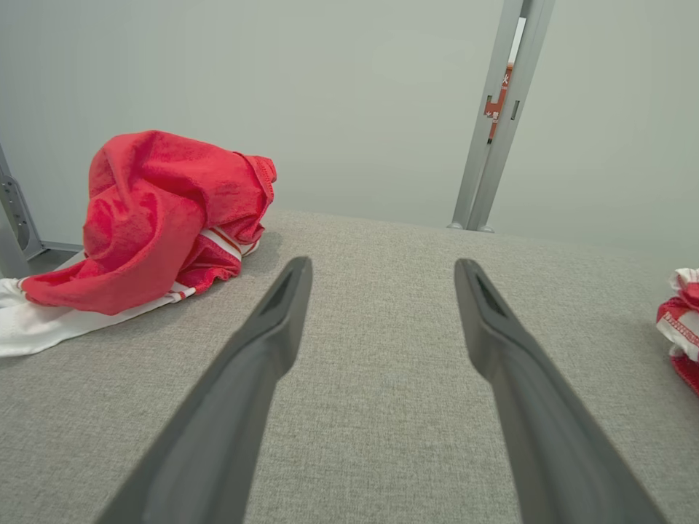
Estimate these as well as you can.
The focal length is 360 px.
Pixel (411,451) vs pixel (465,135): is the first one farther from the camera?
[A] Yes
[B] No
[B]

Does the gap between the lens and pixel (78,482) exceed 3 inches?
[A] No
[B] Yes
[B]

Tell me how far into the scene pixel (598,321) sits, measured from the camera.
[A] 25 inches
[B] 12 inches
[B]

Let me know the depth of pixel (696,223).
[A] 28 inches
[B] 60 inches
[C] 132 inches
[A]

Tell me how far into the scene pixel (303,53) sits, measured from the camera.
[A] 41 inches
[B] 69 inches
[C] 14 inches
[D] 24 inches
[D]

